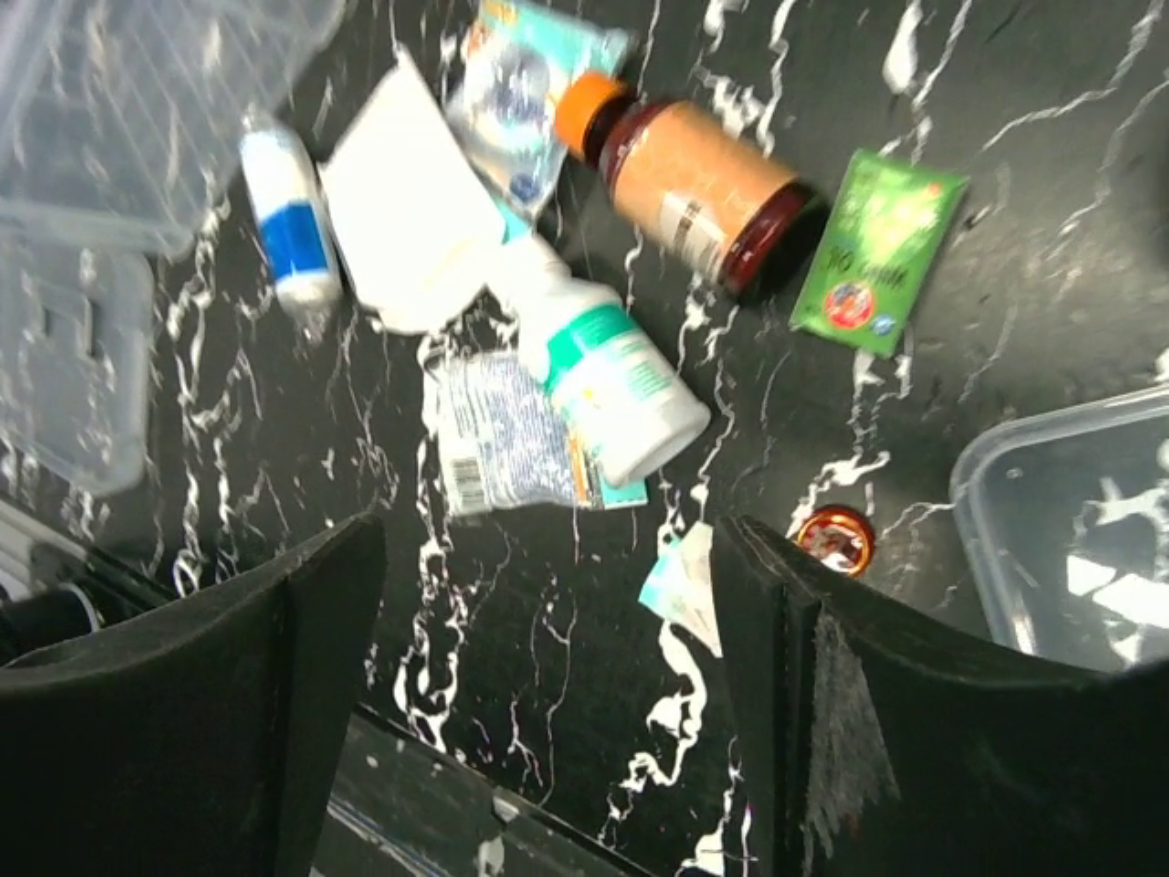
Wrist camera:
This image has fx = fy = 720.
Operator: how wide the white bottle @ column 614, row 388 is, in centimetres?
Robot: ~4.1 centimeters
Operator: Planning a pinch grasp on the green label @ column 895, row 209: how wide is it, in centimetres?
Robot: ~3.3 centimeters
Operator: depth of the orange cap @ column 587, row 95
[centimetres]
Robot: ~25.1 centimeters
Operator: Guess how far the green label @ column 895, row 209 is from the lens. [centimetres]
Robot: ~21.8 centimeters
